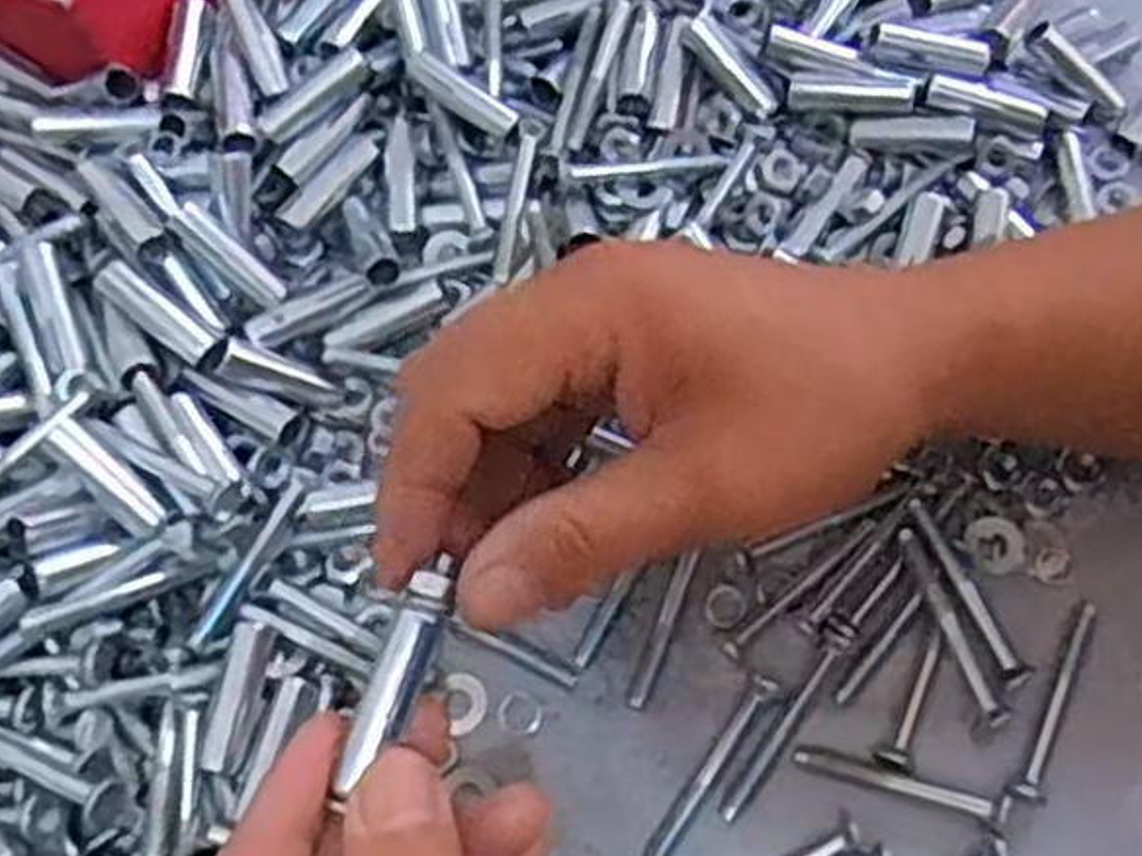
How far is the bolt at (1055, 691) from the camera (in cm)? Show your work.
Endpoints: (1088, 602), (1020, 804)
Physical size ≈ 5.7 cm
Apparent size = √((1088 − 1020)² + (804 − 602)²) = 213 px
Focal length ≈ 1300 px
Distance from the camera = focal length × physical size / apparent size = 1300 × 5.7 / 213 = 34.8 cm
